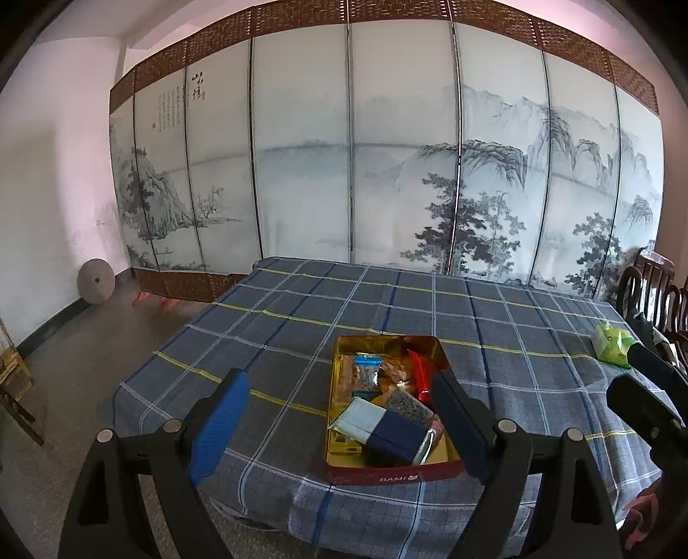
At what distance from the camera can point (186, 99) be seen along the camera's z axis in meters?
1.030

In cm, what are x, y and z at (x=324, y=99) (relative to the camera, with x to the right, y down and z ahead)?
(-7.0, -91.9, 97.3)

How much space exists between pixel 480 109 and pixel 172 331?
2.202 m

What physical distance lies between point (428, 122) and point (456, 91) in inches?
8.24

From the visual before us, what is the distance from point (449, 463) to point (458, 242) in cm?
109.1

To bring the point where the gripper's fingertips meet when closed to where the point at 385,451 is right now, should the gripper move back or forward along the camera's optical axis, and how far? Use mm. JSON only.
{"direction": "forward", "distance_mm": 128}

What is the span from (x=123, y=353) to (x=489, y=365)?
2.010m

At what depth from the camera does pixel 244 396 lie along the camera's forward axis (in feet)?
0.349

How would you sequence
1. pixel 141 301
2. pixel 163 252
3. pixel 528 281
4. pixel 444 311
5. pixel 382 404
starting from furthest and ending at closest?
pixel 141 301 → pixel 163 252 → pixel 528 281 → pixel 444 311 → pixel 382 404

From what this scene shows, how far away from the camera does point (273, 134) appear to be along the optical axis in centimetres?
108.9

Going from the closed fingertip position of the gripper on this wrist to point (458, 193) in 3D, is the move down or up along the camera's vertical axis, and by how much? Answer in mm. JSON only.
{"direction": "up", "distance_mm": 496}

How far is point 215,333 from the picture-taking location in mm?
522

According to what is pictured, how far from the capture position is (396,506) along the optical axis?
224 millimetres

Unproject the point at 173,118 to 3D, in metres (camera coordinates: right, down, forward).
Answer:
(-1.021, -1.094, 1.099)

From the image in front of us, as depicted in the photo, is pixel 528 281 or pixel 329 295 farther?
pixel 528 281

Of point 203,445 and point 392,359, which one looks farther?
point 392,359

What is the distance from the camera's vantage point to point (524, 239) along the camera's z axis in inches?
41.43

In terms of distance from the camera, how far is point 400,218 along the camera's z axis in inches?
46.24

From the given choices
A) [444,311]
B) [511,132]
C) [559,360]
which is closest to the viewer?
[559,360]

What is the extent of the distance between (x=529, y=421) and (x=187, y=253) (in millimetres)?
1897

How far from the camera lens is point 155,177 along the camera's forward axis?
131.5 cm

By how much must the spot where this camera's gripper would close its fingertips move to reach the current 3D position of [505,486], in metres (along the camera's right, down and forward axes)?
(0.043, 0.014, -0.086)

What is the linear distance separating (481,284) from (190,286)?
181.4 centimetres

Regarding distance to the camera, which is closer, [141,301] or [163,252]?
[163,252]

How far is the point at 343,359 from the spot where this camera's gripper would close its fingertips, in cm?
30.3

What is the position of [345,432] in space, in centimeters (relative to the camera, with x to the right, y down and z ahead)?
(0.7, 16.1, 28.6)

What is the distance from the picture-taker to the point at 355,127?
1024mm
